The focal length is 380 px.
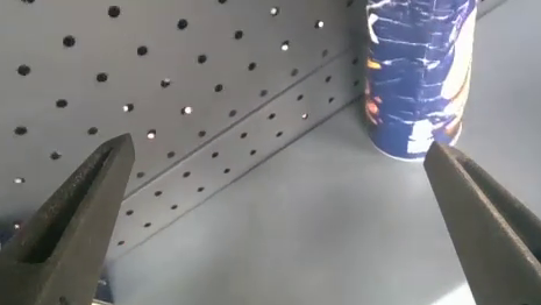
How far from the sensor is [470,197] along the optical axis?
0.337ft

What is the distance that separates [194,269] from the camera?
273 mm

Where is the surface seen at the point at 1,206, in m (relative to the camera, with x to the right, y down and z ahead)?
(-0.150, 0.030, 0.204)

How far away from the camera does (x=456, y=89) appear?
0.725 ft

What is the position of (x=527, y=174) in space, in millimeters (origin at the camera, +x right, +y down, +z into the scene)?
(170, 15, 261)

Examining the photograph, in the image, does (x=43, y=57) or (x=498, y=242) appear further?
(x=43, y=57)

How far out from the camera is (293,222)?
0.905 feet

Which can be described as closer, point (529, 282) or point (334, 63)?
point (529, 282)

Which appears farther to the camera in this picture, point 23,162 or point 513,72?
point 513,72

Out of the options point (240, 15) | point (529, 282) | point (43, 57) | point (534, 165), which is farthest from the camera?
point (534, 165)

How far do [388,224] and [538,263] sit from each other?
0.604ft

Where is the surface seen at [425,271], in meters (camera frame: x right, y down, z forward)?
(0.096, 0.074, 0.239)

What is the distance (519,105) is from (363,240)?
6.09 inches

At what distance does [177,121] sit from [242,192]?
0.286 feet

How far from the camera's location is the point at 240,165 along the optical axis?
29.7 centimetres

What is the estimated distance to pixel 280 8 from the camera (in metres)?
0.225

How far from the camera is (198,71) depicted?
0.222 m

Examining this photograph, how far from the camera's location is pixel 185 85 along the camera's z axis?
22.4 centimetres

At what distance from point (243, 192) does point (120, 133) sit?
0.112 metres

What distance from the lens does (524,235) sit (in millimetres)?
89

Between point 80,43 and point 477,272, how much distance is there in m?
0.178

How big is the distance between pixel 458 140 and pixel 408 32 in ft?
0.429

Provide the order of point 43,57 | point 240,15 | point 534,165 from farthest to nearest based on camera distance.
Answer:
point 534,165 > point 240,15 > point 43,57
